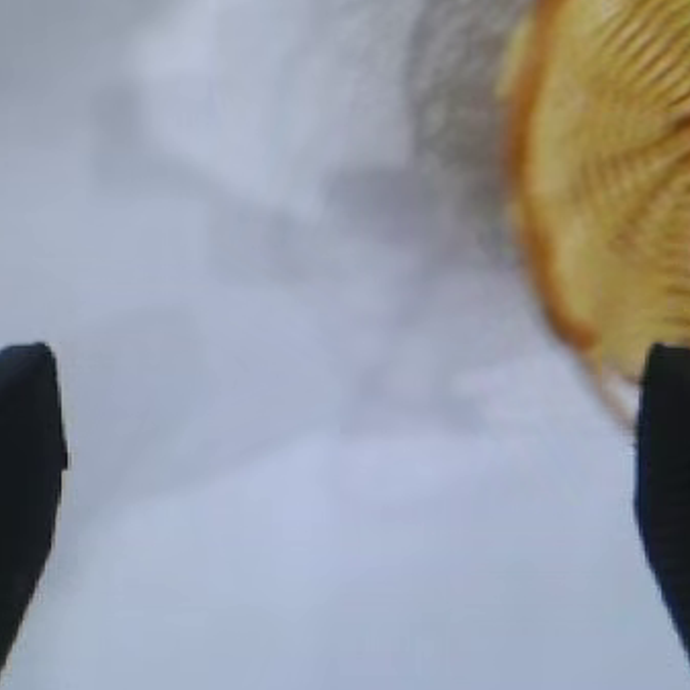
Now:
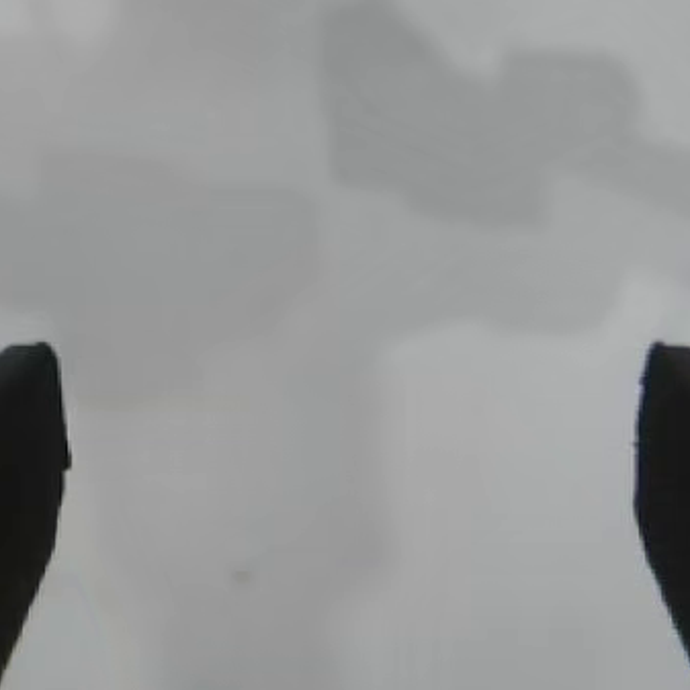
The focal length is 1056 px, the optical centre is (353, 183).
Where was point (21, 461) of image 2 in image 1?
on the gripper
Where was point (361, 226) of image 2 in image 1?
out of view
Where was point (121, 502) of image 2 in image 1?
out of view
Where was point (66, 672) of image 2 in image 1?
out of view
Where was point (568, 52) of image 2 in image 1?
out of view
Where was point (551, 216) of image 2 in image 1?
out of view
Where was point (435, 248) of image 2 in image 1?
out of view
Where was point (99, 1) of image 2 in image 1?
out of view
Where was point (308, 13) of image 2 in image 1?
out of view
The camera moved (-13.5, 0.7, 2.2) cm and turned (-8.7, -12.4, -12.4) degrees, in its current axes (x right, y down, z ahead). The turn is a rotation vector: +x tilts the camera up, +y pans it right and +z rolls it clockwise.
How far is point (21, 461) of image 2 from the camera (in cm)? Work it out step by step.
Same point in image 1: it moves with the camera, so can't triangulate
Depth by eye ~ 10.8 cm
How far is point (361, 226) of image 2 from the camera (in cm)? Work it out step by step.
Same point in image 1: out of view, so can't triangulate
Depth by eye ~ 20.6 cm
